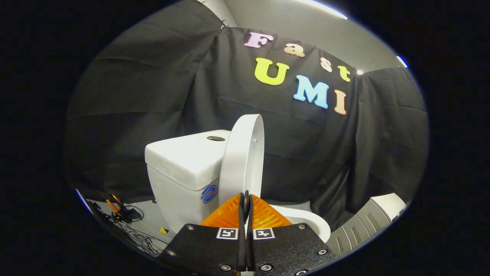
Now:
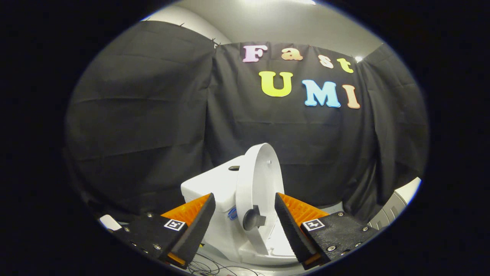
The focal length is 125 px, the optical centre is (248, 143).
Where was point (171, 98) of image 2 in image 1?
[162, 65]
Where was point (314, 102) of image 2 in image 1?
[303, 98]
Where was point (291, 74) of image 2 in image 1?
[287, 67]
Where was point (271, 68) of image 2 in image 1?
[270, 57]
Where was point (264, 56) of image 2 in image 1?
[266, 45]
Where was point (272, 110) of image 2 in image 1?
[259, 95]
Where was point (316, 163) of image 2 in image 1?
[290, 157]
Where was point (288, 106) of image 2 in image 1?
[276, 95]
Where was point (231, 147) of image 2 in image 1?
[209, 123]
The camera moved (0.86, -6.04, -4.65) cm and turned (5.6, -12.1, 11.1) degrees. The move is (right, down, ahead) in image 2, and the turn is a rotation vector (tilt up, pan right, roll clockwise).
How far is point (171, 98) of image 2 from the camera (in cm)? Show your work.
In image 1: (162, 65)
Lens distortion: too large to triangulate
Depth by eye ≈ 75.1 cm
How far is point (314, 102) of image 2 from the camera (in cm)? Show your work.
In image 1: (303, 98)
Lens distortion: too large to triangulate
Depth by eye ≈ 93.4 cm
